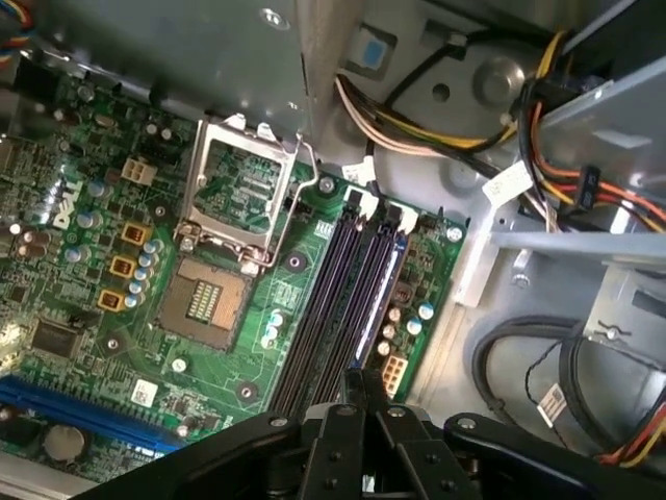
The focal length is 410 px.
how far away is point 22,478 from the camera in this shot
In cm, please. About 20.7 cm.
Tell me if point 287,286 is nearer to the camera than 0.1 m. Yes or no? no
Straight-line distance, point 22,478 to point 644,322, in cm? Approximately 30.9 cm.
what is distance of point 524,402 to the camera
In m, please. Approximately 0.237 m.
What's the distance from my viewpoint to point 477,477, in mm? It's about 102 mm away.
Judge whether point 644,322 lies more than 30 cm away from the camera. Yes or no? no
